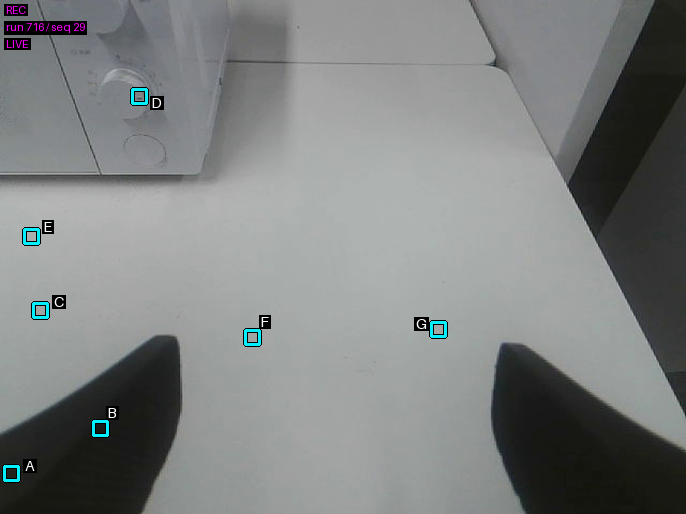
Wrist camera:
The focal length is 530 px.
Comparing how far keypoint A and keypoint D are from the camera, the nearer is keypoint A.
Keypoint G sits 0.406 m from the camera.
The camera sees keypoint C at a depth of 0.407 m.
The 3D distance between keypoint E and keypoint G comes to 0.348 m.
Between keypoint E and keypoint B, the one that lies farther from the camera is keypoint E.
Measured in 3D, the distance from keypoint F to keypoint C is 0.162 m.
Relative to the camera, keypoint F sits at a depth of 0.395 m.
